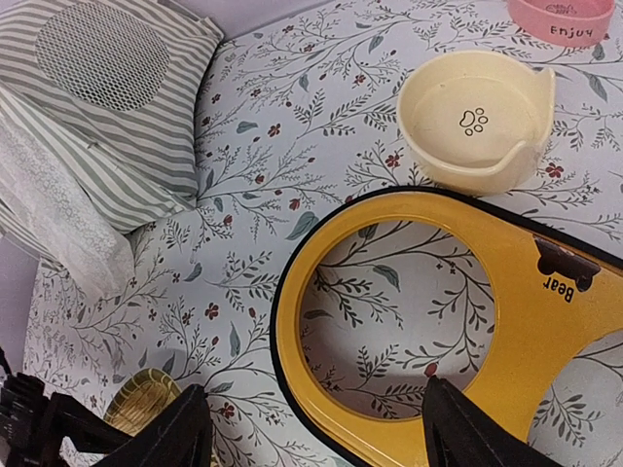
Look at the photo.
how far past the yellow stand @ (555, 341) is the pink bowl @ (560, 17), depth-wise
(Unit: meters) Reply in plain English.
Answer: 0.063 meters farther.
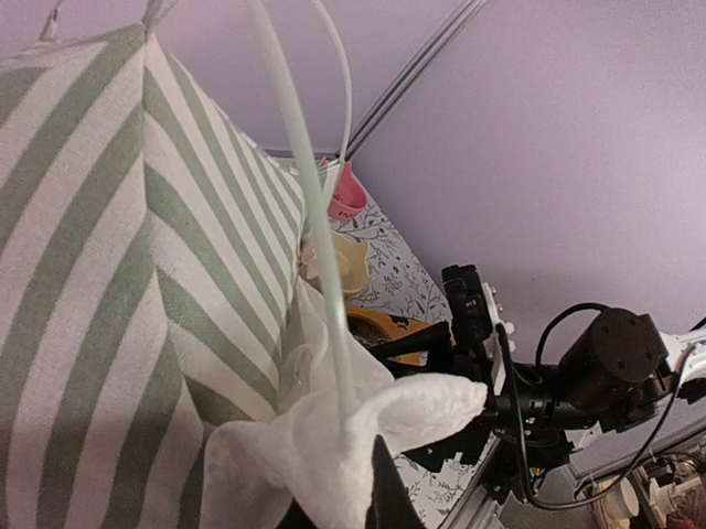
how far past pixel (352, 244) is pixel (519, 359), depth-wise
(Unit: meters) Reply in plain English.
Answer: 0.115 meters farther.
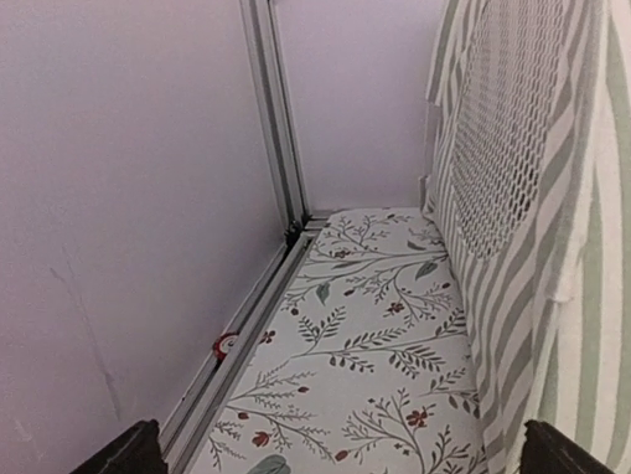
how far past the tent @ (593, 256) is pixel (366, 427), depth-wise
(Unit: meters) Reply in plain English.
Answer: 0.119 meters farther.
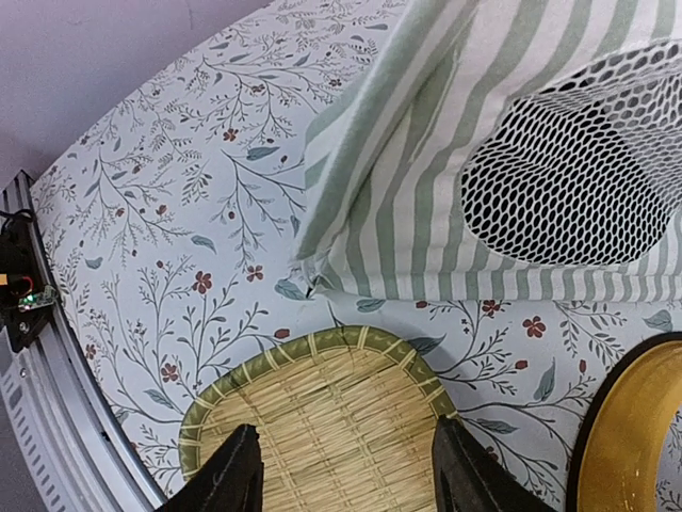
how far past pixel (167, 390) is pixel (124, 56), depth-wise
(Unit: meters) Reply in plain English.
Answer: 0.203 meters farther.
